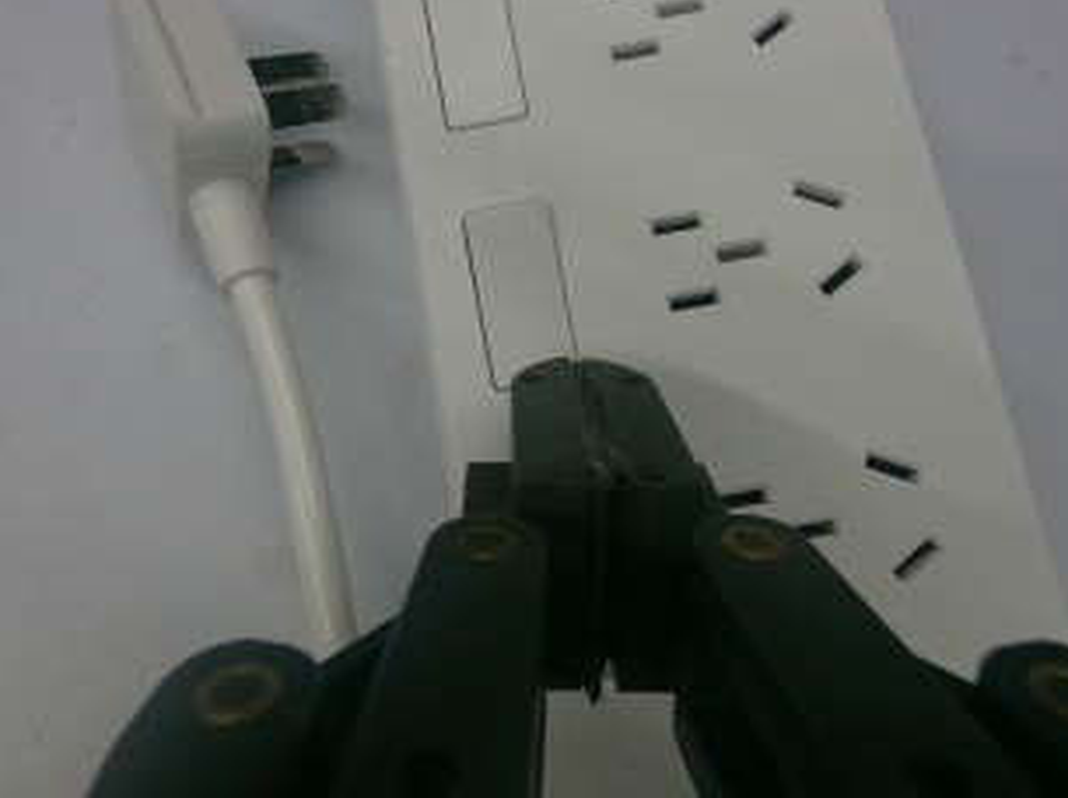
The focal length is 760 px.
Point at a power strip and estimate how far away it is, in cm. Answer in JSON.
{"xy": [677, 215], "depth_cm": 12.2}
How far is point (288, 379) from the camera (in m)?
0.121
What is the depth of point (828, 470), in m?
0.113
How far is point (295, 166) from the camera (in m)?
0.153
